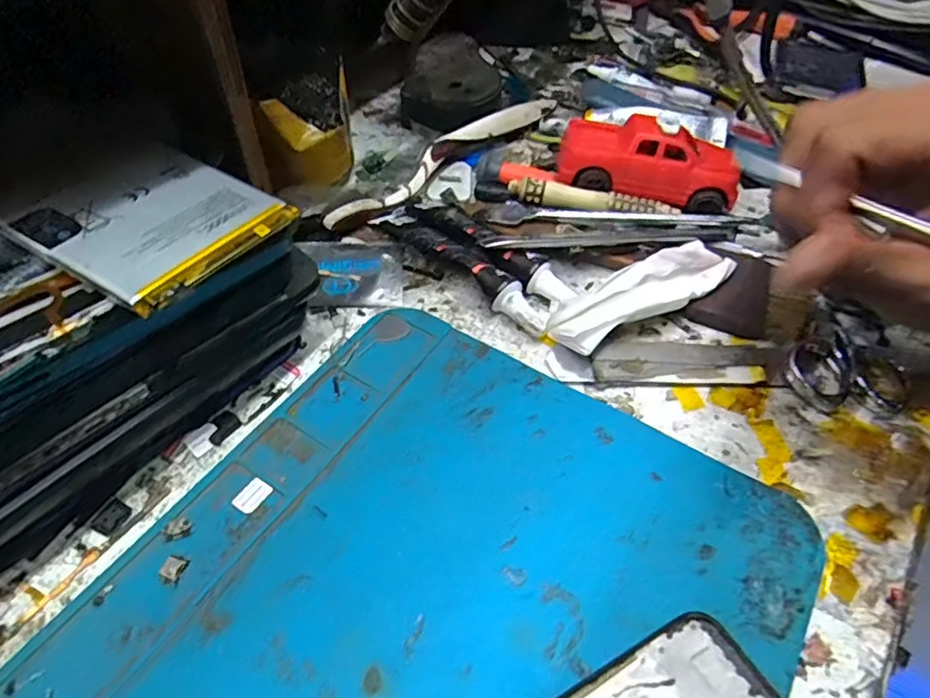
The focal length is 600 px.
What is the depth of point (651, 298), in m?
0.265
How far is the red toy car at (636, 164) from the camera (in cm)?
31.6
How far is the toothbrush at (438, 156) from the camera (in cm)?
33.9
